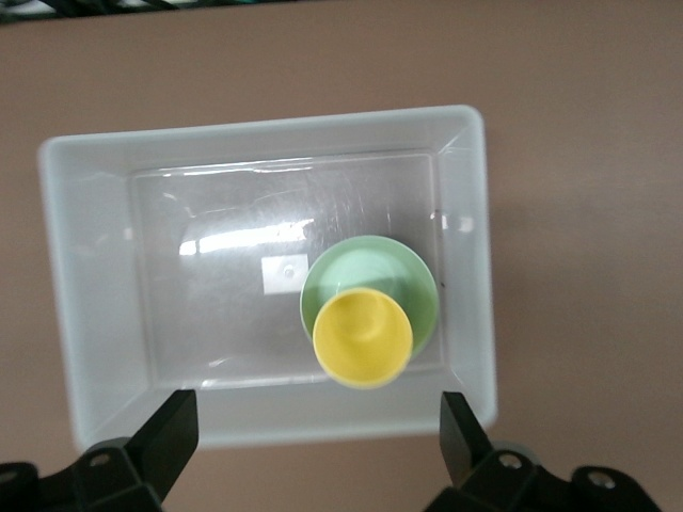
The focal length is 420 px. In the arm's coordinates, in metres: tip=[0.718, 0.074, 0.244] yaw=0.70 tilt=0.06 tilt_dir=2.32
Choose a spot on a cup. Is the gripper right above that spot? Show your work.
Cup: pixel (362, 338)
Spot straight below the gripper: (333, 330)
Gap right in the picture: about 0.024 m
Gap up in the picture: about -0.010 m
Picture right, in the arm's axes = (cos(yaw), sin(yaw)) = (cos(0.70), sin(0.70)) = (0.765, 0.644)
Picture up, in the arm's axes = (-sin(yaw), cos(yaw)) = (-0.644, 0.765)
Move = gap right * picture right + gap up * picture up = 0.024 * (0.765, 0.644) + (-0.010) * (-0.644, 0.765) = (0.025, 0.008) m
Goal = tip + move = (0.718, 0.074) + (0.025, 0.008) = (0.743, 0.082) m
Length of the move = sqrt(0.025^2 + 0.008^2) = 0.026 m
Lined up (within 0.02 m)? 0.026 >= 0.02, so no
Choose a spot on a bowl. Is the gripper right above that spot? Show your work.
Bowl: pixel (384, 266)
Spot straight below the gripper: (333, 330)
Gap right in the picture: about 0.046 m
Gap up in the picture: about 0.050 m
Picture right, in the arm's axes = (cos(yaw), sin(yaw)) = (cos(0.70), sin(0.70)) = (0.765, 0.644)
Picture up, in the arm's axes = (-sin(yaw), cos(yaw)) = (-0.644, 0.765)
Move = gap right * picture right + gap up * picture up = 0.046 * (0.765, 0.644) + 0.050 * (-0.644, 0.765) = (0.003, 0.068) m
Goal = tip + move = (0.718, 0.074) + (0.003, 0.068) = (0.721, 0.142) m
Length of the move = sqrt(0.003^2 + 0.068^2) = 0.068 m
Lined up (within 0.02 m)? 0.068 >= 0.02, so no
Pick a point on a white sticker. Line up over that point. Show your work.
White sticker: pixel (284, 275)
Spot straight below the gripper: (333, 330)
Gap right in the picture: about -0.050 m
Gap up in the picture: about 0.042 m
Picture right, in the arm's axes = (cos(yaw), sin(yaw)) = (cos(0.70), sin(0.70)) = (0.765, 0.644)
Picture up, in the arm's axes = (-sin(yaw), cos(yaw)) = (-0.644, 0.765)
Move = gap right * picture right + gap up * picture up = -0.050 * (0.765, 0.644) + 0.042 * (-0.644, 0.765) = (-0.065, 0.000) m
Goal = tip + move = (0.718, 0.074) + (-0.065, 0.000) = (0.653, 0.074) m
Length of the move = sqrt((-0.065)^2 + 0.000^2) = 0.065 m
Lined up before moving (within 0.02 m)? 0.065 >= 0.02, so no
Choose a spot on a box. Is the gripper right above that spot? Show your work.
Box: pixel (92, 266)
Spot straight below the gripper: (333, 330)
Gap right in the picture: about -0.200 m
Gap up in the picture: about 0.056 m
Picture right, in the arm's axes = (cos(yaw), sin(yaw)) = (cos(0.70), sin(0.70)) = (0.765, 0.644)
Picture up, in the arm's axes = (-sin(yaw), cos(yaw)) = (-0.644, 0.765)
Move = gap right * picture right + gap up * picture up = -0.200 * (0.765, 0.644) + 0.056 * (-0.644, 0.765) = (-0.189, -0.086) m
Goal = tip + move = (0.718, 0.074) + (-0.189, -0.086) = (0.529, -0.012) m
Length of the move = sqrt((-0.189)^2 + (-0.086)^2) = 0.208 m
Lined up (within 0.02 m)? 0.208 >= 0.02, so no
